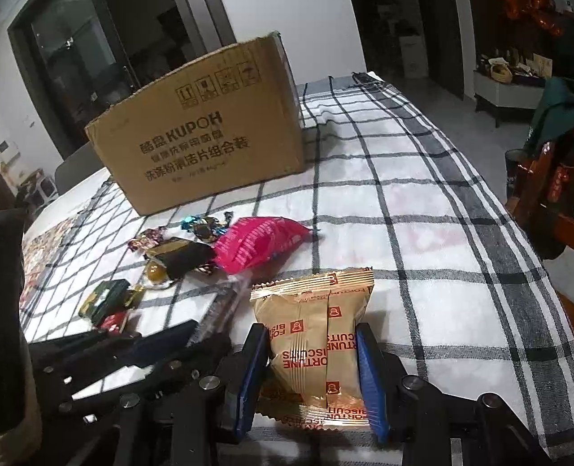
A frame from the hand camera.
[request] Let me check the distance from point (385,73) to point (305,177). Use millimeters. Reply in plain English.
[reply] From point (385,73) to point (305,177) it is 3466 mm.
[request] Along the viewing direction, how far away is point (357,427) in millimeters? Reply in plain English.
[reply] The estimated depth of point (357,427) from the camera is 81 mm.
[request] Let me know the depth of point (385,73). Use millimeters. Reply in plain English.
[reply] The estimated depth of point (385,73) from the camera is 2892 mm.
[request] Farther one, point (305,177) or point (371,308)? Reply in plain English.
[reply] Depth comparison of point (305,177) and point (371,308): the farther is point (305,177).
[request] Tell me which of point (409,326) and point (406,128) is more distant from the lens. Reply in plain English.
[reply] Given point (409,326) and point (406,128), the farther one from the lens is point (406,128).
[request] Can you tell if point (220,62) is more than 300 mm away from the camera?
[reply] No.
